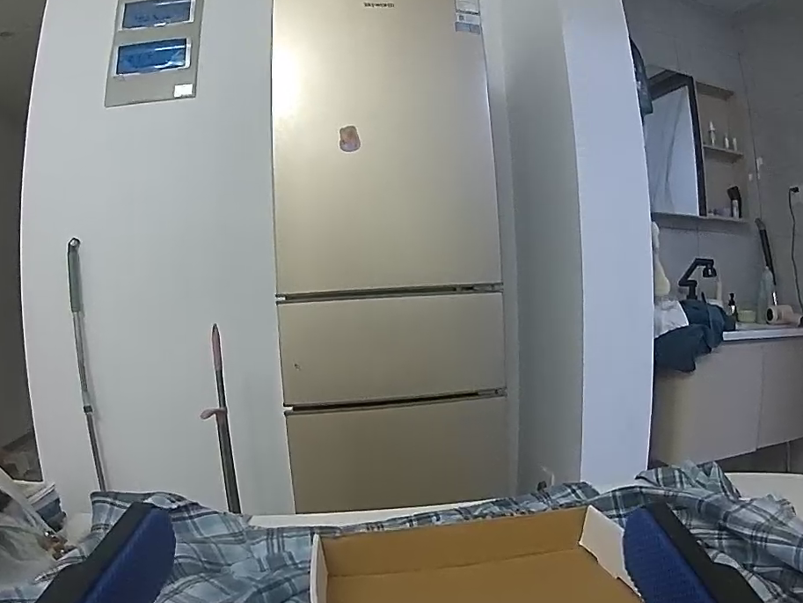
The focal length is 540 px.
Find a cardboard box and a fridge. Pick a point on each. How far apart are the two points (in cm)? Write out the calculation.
Cardboard box: at (525, 602), depth ~ 36.5 cm
Fridge: at (383, 142), depth ~ 117.5 cm
Difference in the image plane ~ 67.4 cm
Depth difference = 117.5 - 36.5 = 81.0 cm
Distance = sqrt(difference in the image plane**2 + depth difference**2) = sqrt(67.4**2 + 81.0**2) = 105.4 cm
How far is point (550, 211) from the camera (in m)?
1.532
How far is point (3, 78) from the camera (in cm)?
229.9
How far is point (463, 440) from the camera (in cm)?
126.3
